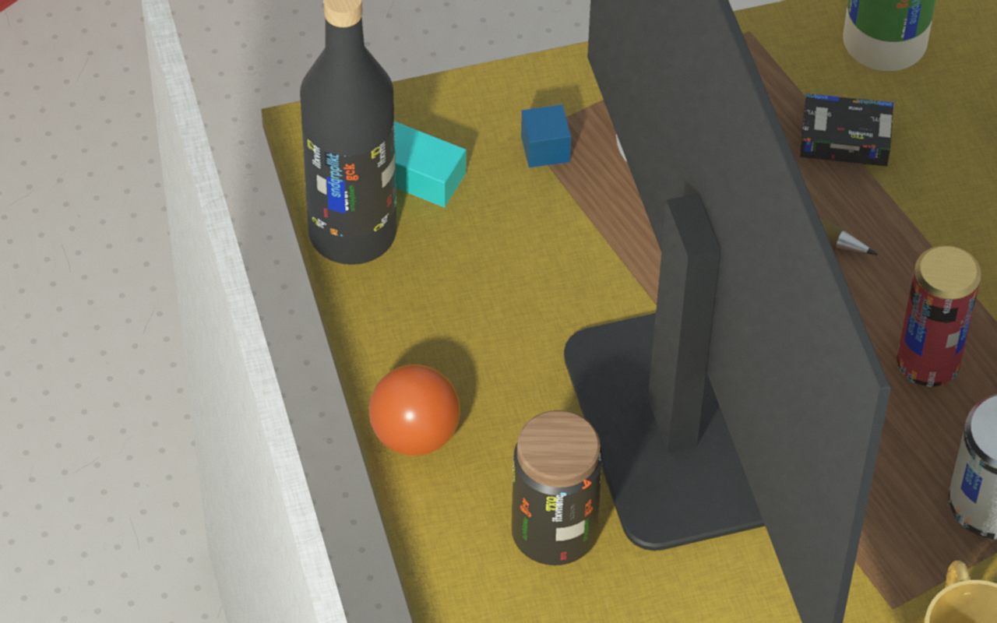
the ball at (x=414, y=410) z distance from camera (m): 2.5
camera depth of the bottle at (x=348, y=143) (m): 2.6
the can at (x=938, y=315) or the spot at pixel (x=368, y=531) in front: can at (x=938, y=315)
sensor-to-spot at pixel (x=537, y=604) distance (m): 2.5
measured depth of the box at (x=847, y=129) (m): 2.8
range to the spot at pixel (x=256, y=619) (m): 2.9
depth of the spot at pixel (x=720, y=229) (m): 2.4
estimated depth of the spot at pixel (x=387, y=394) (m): 2.5
